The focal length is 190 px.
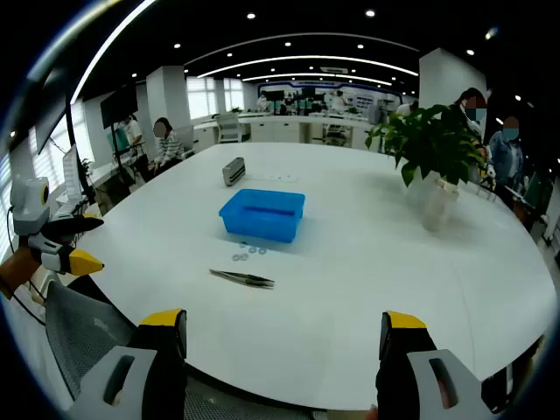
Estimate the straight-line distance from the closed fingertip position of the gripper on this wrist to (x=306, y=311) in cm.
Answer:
14.3

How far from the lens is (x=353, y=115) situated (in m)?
3.962

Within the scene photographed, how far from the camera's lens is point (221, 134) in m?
2.741

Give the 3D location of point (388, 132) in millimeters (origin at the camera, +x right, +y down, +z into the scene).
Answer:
(340, -292, 465)

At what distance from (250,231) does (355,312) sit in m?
0.251

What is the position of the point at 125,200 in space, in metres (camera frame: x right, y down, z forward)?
(-0.673, -0.101, 0.581)

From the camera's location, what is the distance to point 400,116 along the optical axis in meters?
0.421

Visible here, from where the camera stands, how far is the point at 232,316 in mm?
243

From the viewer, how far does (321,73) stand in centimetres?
443.0

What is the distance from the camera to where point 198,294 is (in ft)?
0.890

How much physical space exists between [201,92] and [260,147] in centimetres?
555.0

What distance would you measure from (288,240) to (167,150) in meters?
2.097

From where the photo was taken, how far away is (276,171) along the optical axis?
675mm

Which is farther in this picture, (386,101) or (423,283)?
(386,101)

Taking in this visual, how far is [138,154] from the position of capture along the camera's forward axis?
1657 millimetres

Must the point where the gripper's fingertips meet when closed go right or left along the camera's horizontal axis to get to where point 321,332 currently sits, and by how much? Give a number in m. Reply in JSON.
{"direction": "right", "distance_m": 0.050}

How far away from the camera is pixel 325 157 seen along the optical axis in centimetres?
80.8

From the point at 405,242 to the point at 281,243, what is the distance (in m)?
0.280

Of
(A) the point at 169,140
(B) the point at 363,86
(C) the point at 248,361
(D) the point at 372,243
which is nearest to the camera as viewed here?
(C) the point at 248,361

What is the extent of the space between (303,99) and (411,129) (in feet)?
17.381

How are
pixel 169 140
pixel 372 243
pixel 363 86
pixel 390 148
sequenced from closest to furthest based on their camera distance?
pixel 372 243
pixel 390 148
pixel 169 140
pixel 363 86

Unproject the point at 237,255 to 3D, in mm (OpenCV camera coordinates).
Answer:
(-85, 59, 344)

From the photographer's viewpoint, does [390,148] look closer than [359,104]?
Yes

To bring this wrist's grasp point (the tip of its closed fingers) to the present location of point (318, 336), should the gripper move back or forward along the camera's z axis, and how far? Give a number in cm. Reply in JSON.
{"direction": "forward", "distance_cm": 9.0}

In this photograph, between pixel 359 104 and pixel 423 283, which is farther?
pixel 359 104

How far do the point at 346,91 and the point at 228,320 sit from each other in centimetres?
656.2

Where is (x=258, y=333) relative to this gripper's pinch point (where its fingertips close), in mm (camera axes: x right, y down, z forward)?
(-36, 89, 97)
